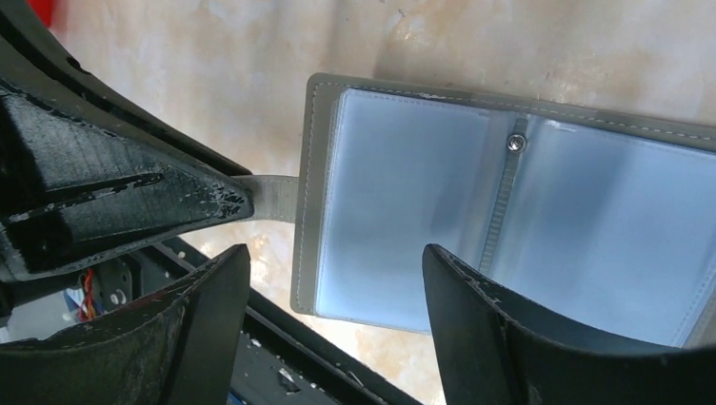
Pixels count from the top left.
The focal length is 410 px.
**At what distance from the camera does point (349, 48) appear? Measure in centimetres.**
That's 18.0 centimetres.

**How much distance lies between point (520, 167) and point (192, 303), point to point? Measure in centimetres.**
Straight line: 11.6 centimetres.

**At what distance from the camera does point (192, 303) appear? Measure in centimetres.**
Roughly 9.0 centimetres from the viewpoint.

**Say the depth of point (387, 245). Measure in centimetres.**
16.5 centimetres or so.

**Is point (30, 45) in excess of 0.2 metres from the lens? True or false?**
False.

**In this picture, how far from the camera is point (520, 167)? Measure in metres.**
Roughly 0.148 metres.

